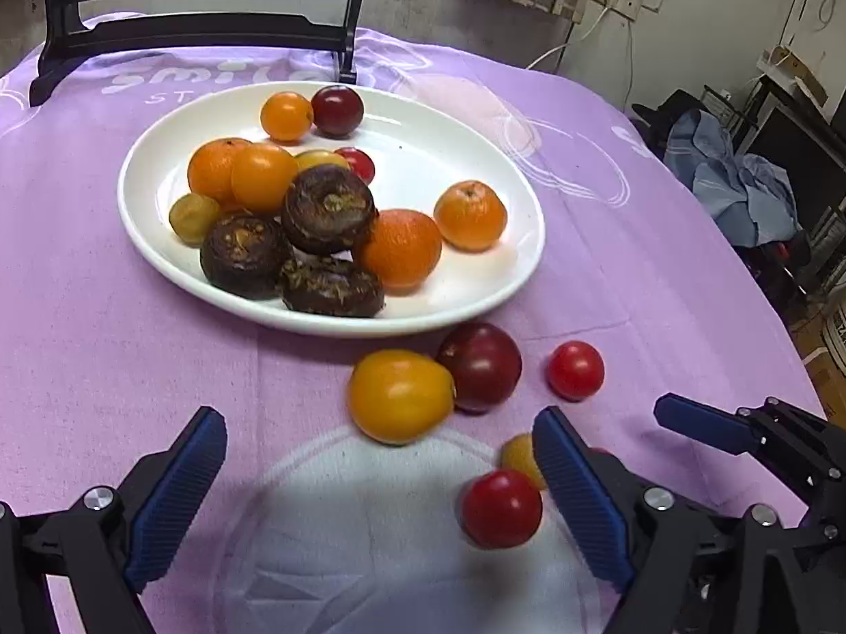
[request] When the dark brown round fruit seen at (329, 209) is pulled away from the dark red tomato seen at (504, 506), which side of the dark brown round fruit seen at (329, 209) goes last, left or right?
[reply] Right.
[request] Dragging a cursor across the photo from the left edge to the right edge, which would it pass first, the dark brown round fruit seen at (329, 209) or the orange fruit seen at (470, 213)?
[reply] The dark brown round fruit.
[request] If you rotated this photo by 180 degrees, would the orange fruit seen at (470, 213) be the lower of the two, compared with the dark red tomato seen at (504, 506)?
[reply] Yes.
